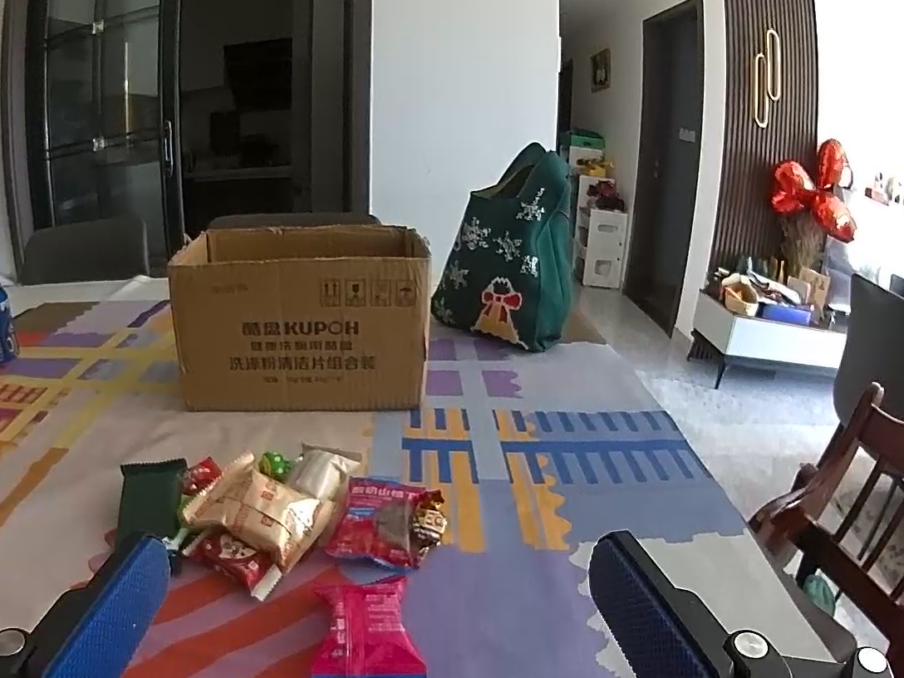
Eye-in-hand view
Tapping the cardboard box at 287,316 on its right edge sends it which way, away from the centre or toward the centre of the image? Away from the centre.
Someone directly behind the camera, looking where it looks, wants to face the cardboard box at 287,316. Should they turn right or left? Left.
